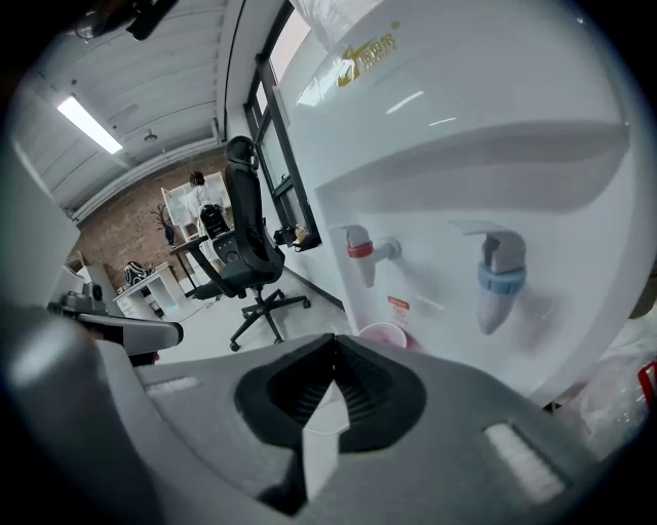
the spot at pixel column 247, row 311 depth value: 127.0cm
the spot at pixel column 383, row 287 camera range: 20.2cm
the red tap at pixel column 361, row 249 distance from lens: 13.4cm
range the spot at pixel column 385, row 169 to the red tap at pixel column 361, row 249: 6.7cm
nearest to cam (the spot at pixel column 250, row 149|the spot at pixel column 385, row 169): the spot at pixel column 385, row 169
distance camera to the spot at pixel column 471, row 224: 8.6cm
